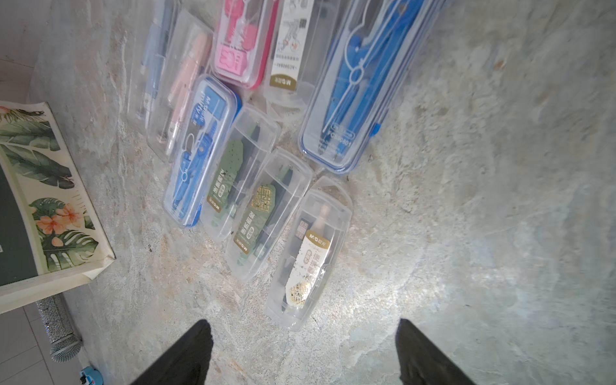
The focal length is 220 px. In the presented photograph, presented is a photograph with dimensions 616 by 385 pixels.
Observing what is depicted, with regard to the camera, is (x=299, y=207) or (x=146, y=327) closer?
(x=299, y=207)

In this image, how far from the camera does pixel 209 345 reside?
8.8 cm

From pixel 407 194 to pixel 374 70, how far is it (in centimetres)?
8.3

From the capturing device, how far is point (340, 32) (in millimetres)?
157

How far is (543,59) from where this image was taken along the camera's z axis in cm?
12.7

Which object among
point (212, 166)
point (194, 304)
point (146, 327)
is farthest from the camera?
point (146, 327)

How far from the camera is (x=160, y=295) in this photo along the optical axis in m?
0.322

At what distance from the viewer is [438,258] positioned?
0.160m

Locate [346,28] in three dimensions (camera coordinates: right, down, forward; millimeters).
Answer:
(25, -103, 153)

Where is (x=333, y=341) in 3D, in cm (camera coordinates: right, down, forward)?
(2.4, 13.5, 20.7)

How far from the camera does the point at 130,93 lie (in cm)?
27.8

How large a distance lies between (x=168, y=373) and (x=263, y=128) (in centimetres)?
17.3

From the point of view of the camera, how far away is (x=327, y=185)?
0.188m

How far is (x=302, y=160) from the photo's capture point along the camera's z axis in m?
0.196

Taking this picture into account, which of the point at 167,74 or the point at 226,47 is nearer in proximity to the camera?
the point at 226,47

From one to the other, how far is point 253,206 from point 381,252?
0.119m

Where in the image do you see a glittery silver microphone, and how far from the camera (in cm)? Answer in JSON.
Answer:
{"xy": [60, 331], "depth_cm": 47.9}

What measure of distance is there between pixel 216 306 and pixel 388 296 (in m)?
0.214
